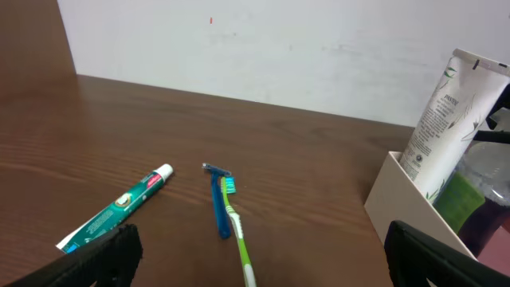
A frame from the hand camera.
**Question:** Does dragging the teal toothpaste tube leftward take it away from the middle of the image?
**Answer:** yes

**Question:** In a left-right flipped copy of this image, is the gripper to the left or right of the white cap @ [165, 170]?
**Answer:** left

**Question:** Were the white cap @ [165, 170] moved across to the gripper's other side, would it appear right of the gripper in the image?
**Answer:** yes

